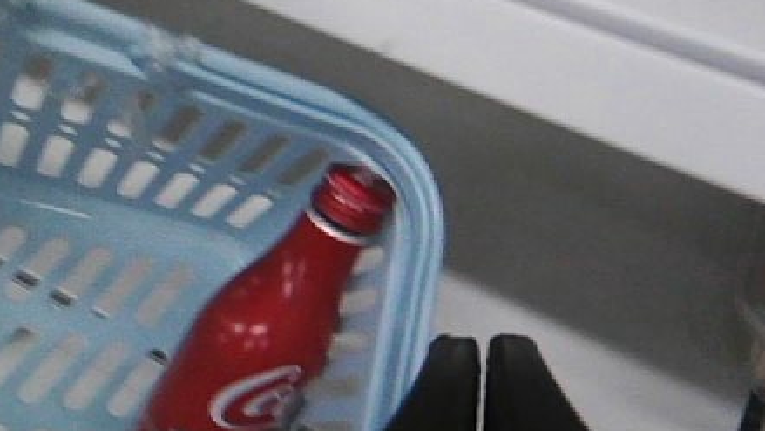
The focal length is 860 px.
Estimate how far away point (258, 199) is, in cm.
39.9
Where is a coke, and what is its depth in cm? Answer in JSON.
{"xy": [225, 395], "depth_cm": 32.3}
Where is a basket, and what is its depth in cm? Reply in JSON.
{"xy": [115, 163], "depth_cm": 37.6}
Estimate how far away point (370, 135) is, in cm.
32.0
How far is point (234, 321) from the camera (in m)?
0.32
